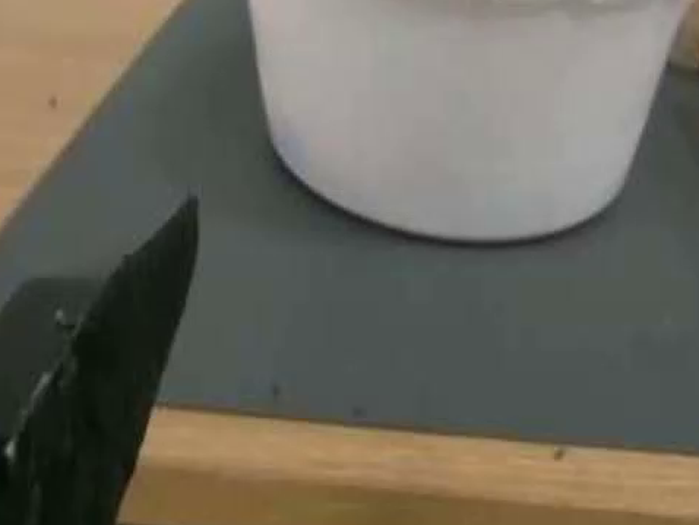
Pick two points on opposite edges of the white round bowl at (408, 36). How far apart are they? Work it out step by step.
Actual size: about 17.4 cm
Edges: (250, 3), (655, 88)
Size in the image = sqrt((655 - 250)^2 + (88 - 3)^2) = 414 px
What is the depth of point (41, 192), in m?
0.31
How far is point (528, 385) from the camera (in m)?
0.25
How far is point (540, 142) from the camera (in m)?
0.28
